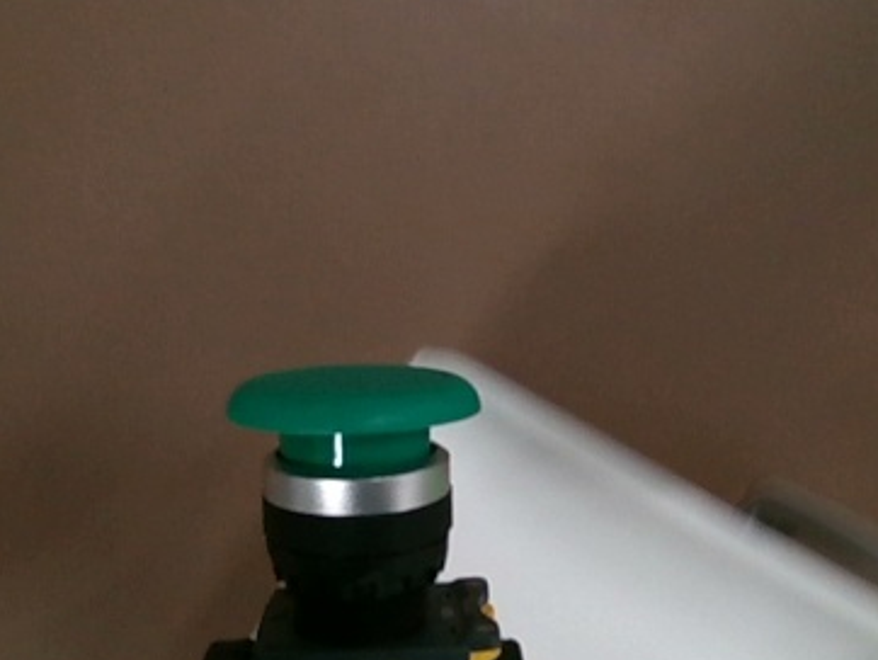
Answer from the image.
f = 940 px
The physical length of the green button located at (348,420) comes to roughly 3.4 cm.
